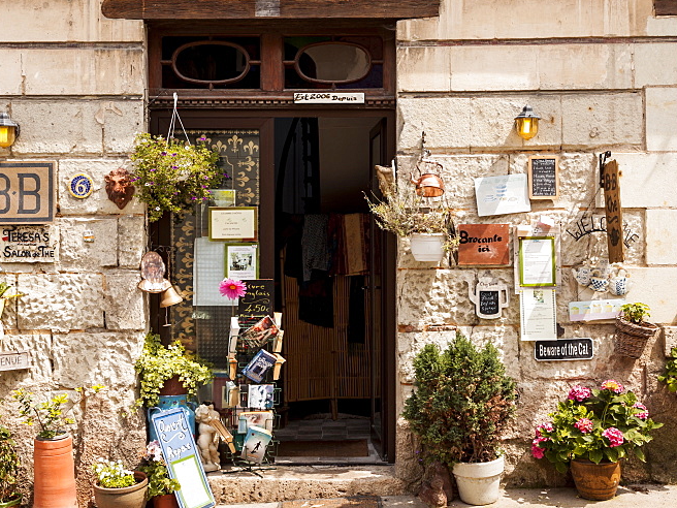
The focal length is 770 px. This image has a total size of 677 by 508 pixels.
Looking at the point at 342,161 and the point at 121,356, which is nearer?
the point at 121,356

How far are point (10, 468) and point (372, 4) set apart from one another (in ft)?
14.3

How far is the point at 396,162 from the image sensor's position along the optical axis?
589 cm

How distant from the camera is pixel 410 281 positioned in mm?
5892

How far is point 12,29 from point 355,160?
3900 millimetres

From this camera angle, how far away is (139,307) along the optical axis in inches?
231

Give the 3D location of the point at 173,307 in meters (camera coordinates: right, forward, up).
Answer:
(-1.31, 6.20, -0.42)

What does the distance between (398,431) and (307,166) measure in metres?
3.62

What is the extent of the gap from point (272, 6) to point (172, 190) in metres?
1.60

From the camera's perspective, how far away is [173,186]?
5.68 metres

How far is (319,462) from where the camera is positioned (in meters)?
6.29

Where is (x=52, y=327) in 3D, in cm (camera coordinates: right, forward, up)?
(-215, 586, -55)

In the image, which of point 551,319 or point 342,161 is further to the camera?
point 342,161

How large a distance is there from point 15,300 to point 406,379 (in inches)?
118

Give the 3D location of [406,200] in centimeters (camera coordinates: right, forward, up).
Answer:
(52, 583, 40)

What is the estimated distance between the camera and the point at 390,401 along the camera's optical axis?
6.17 metres

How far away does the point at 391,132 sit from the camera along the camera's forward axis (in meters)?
6.07

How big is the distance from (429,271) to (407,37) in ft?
5.90

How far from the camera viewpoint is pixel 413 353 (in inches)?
232

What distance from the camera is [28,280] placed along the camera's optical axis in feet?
19.2
